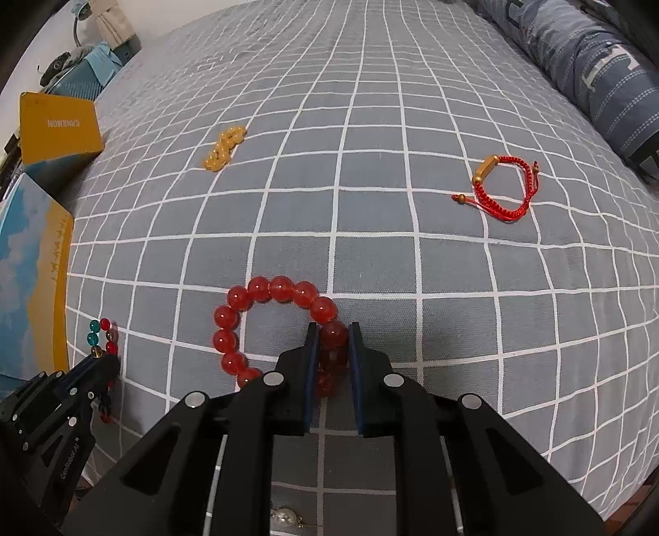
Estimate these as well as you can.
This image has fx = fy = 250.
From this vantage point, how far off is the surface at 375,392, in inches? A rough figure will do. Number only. 3
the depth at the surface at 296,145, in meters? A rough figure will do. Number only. 0.19
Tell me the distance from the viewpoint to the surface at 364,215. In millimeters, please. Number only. 155
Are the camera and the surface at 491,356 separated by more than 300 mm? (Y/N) N.
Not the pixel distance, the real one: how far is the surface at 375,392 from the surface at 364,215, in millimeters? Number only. 109
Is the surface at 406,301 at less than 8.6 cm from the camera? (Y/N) N.
